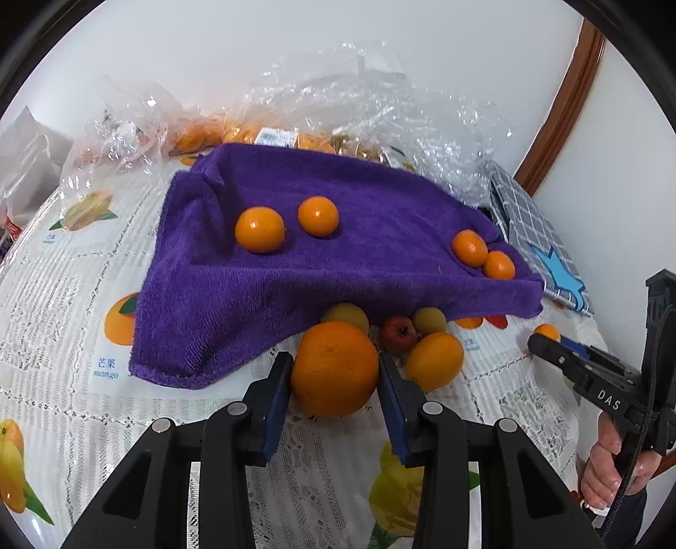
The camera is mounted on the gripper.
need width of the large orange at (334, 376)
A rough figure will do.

Approximately 0.04 m.

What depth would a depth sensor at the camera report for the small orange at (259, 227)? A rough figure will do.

About 0.16 m from the camera.

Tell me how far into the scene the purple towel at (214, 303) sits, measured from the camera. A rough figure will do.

It's 0.11 m away.

